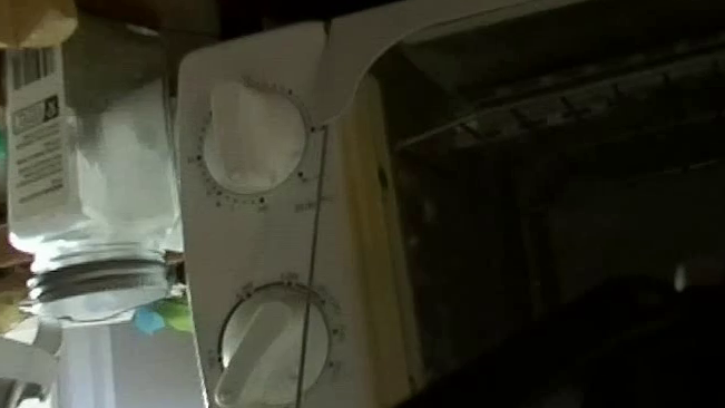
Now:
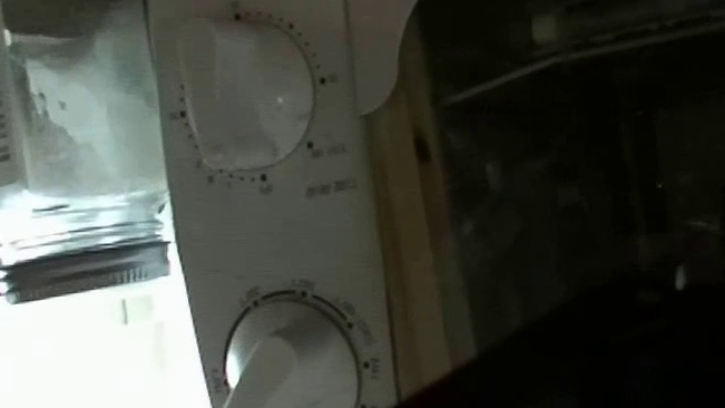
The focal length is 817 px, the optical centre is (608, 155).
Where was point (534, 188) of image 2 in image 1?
[457, 235]
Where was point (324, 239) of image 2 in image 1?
[308, 240]
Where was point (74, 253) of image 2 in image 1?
[100, 261]
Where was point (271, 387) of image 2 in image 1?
[268, 340]
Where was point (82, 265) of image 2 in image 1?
[106, 271]
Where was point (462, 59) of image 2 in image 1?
[409, 124]
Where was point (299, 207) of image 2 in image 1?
[289, 219]
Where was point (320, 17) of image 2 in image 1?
[312, 85]
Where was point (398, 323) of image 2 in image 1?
[362, 301]
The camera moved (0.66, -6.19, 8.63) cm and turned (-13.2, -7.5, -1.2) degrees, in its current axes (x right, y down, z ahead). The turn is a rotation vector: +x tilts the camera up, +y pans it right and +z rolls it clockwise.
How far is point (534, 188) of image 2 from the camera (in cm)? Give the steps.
In image 1: (457, 235)
Lens distortion: small
Corrected for the turn = (457, 235) rotated by (13.2, 7.5, 1.2) degrees = (566, 44)
Shift in y = 44 − 188 = -144 px
Pixels from centre = 44 − 155 = -111 px
Depth = (focal length × move down − pixels from centre × move ahead) ÷ shift = (817 × (-6.19) − (-111) × 8.63) ÷ (-144) = (-5057.23 − (-957.93)) ÷ (-144) = -4099.3 ÷ (-144) = 28.5 cm
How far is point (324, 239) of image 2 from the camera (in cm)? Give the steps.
In image 1: (308, 240)
Lens distortion: small
Corrected for the turn = (308, 240) rotated by (13.2, 7.5, 1.2) degrees = (424, 46)
Shift in y = 46 − 239 = -193 px
Pixels from centre = 46 − 155 = -109 px
Depth = (focal length × move down − pixels from centre × move ahead) ÷ shift = (817 × (-6.19) − (-109) × 8.63) ÷ (-193) = (-5057.23 − (-940.67)) ÷ (-193) = -4116.56 ÷ (-193) = 21.3 cm
